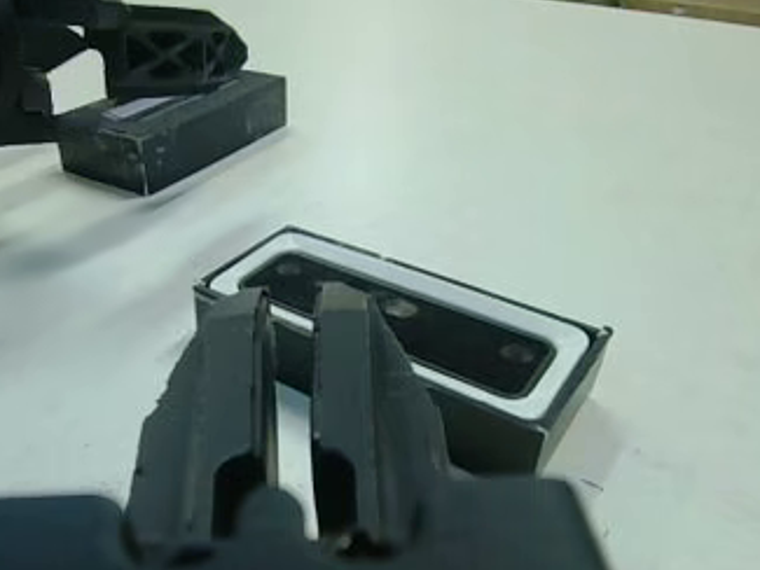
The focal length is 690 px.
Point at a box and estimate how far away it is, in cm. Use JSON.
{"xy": [134, 143], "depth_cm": 28.9}
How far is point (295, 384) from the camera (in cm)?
18.8
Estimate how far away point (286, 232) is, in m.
0.226
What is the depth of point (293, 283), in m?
0.203
